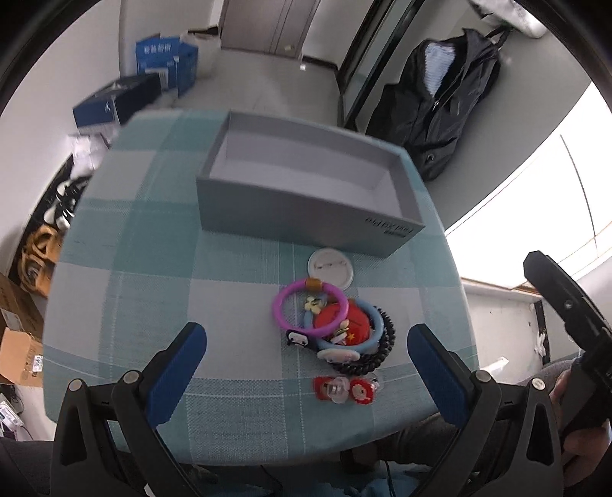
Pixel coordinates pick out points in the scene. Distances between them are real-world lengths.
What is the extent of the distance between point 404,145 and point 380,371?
465 mm

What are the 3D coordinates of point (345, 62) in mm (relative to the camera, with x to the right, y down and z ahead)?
(339, -1689, 1459)

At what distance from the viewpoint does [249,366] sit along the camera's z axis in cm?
15.3

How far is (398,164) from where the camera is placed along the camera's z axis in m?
0.221

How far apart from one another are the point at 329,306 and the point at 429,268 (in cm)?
14.5

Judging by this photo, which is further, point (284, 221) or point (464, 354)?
point (464, 354)

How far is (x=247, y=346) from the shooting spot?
15.9 centimetres

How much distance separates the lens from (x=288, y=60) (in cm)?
160.1

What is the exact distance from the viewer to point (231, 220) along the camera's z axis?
0.175 meters

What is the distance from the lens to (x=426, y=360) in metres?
0.083

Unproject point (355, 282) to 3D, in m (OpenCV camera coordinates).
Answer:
(0.045, 0.020, 0.209)

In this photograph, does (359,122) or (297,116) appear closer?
(359,122)

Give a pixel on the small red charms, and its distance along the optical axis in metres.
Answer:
(344, 388), 0.150 metres

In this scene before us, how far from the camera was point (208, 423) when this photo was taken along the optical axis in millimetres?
124

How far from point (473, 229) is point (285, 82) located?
5.035ft

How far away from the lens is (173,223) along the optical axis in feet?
0.591

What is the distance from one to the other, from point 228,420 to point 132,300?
0.113m

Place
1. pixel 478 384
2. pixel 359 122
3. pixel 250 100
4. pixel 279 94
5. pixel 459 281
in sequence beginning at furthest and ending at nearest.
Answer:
1. pixel 279 94
2. pixel 250 100
3. pixel 359 122
4. pixel 459 281
5. pixel 478 384

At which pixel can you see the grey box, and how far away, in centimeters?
(302, 199), 15.4 centimeters

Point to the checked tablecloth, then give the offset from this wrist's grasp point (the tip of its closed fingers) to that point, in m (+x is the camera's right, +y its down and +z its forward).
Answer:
(134, 275), offset (-0.135, -0.023, 0.020)
